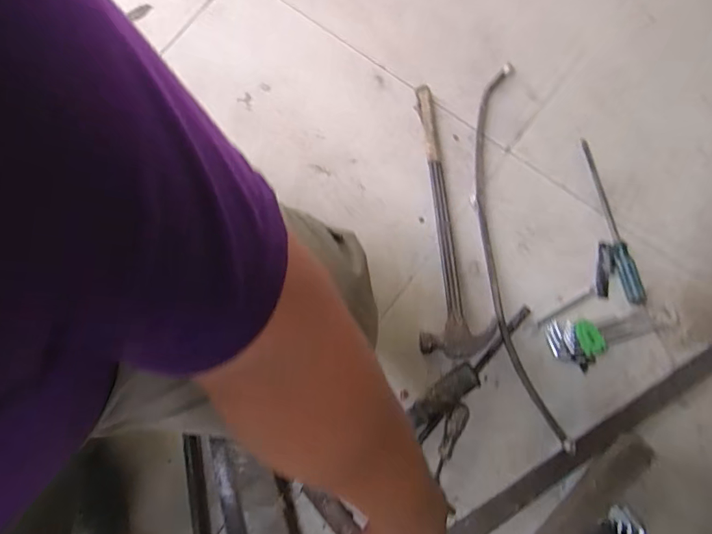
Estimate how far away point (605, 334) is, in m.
0.662
